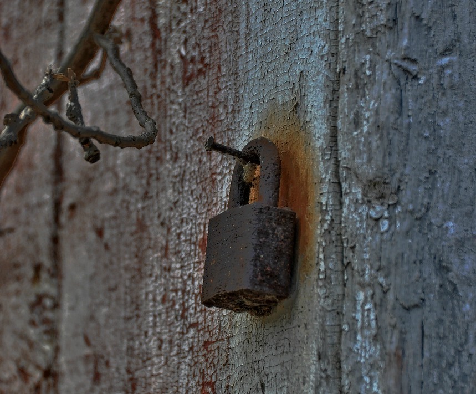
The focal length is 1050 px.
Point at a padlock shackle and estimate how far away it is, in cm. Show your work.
Location: (265, 175)
Edges: (245, 204), (271, 141)
Size in the image = sqrt((271 - 245)**2 + (204 - 141)**2) = 68 px
Physical size ~ 3.0 cm
Distance = focal length * physical size / size in the image = 1050 * 3.0 / 68 = 46.3 cm
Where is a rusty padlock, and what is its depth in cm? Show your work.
Location: (250, 241)
Edges: (240, 311), (265, 138)
Size in the image = sqrt((265 - 240)**2 + (311 - 138)**2) = 175 px
Physical size ~ 7.2 cm
Distance = focal length * physical size / size in the image = 1050 * 7.2 / 175 = 43.2 cm
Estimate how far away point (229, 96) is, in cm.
51.4
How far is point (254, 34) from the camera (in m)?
0.494
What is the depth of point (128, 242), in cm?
59.4
